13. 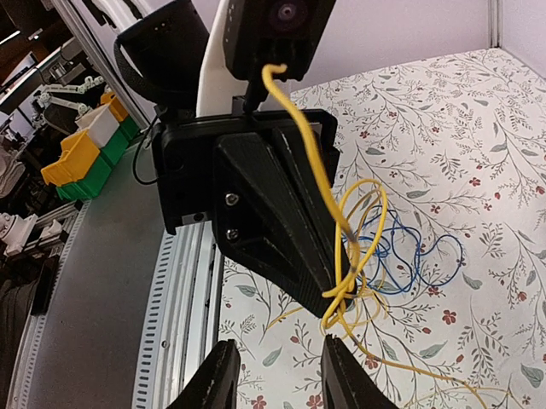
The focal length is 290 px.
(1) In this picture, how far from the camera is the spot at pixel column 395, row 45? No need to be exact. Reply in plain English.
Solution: It's about 615 millimetres away.
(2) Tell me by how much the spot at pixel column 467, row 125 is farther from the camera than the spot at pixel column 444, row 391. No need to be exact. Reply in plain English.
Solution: It's 196 millimetres deeper.
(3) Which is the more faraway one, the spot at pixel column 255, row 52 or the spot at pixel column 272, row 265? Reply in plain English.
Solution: Farther: the spot at pixel column 272, row 265
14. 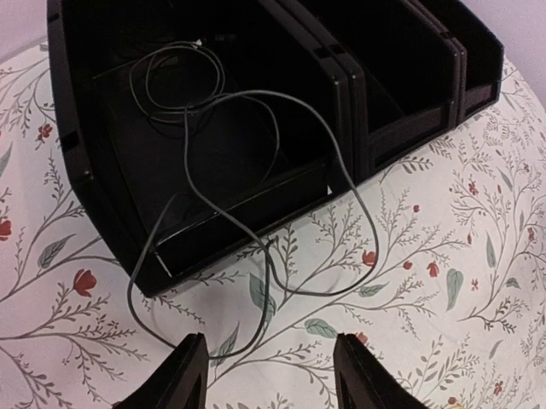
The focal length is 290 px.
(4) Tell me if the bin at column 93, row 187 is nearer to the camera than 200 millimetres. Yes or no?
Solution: yes
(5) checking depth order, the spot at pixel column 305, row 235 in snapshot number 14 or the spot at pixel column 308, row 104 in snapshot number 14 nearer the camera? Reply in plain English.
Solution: The spot at pixel column 308, row 104 in snapshot number 14 is nearer.
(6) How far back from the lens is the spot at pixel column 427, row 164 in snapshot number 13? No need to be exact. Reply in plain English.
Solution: Close to 391 millimetres.
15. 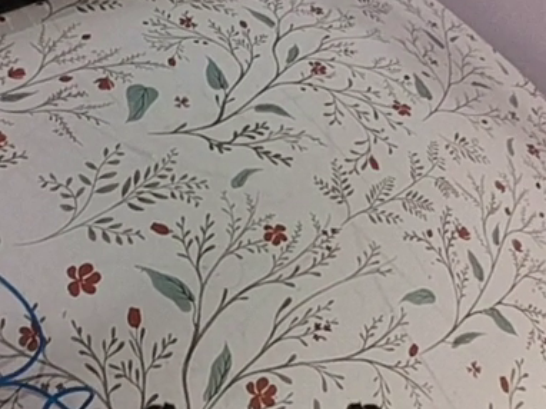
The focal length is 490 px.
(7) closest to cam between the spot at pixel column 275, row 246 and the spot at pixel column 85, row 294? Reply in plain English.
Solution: The spot at pixel column 85, row 294.
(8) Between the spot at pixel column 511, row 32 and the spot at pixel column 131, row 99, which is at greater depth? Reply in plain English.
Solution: It's the spot at pixel column 511, row 32.
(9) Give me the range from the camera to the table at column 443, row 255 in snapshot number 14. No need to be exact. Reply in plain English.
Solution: Estimated at 189 millimetres.
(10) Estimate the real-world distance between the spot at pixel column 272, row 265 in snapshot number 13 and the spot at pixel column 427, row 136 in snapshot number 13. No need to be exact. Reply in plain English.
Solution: The distance is about 418 millimetres.
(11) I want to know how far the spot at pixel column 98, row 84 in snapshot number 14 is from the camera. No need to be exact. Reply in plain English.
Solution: Roughly 178 millimetres from the viewpoint.
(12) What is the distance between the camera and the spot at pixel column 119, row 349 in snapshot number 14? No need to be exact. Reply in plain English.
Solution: That's 130 millimetres.
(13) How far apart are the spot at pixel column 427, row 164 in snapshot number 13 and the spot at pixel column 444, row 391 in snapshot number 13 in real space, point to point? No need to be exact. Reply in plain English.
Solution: About 309 millimetres.
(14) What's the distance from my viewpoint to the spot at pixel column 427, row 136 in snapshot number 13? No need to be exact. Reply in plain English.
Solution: Around 426 millimetres.
